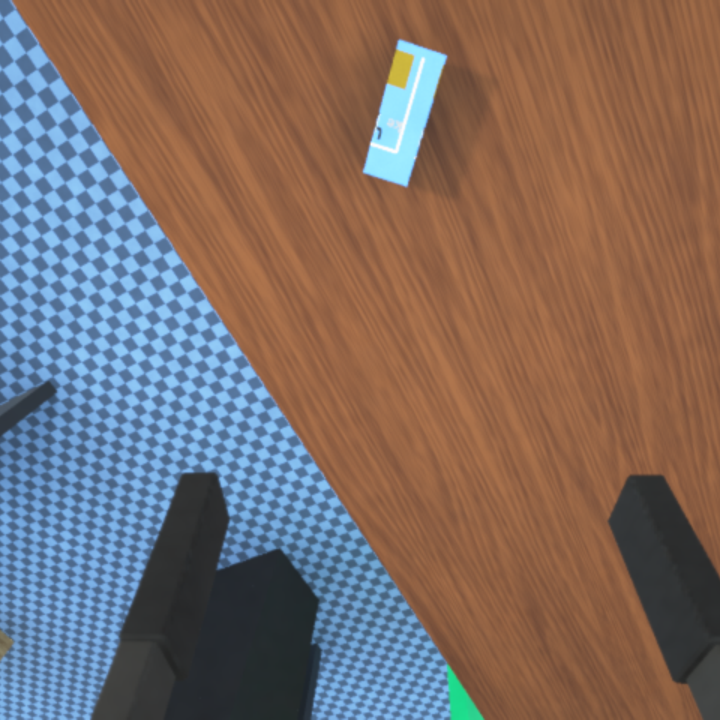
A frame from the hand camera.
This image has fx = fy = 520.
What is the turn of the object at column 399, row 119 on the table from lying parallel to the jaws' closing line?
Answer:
about 74°
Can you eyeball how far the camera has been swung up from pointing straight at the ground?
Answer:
about 25°
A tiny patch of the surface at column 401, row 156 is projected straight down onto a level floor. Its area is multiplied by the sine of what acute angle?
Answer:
about 90°
